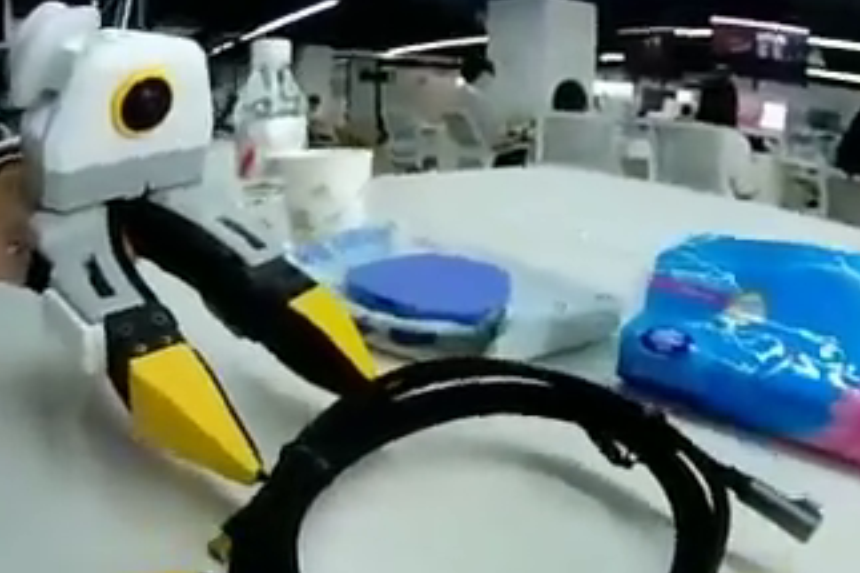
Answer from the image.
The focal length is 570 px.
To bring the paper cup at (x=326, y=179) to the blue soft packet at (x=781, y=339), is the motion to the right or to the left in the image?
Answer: right
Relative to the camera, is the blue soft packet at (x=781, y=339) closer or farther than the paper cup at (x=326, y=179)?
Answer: closer
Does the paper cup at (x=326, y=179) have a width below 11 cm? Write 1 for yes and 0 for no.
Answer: 1
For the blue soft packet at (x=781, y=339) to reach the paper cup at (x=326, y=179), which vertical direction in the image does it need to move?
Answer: up
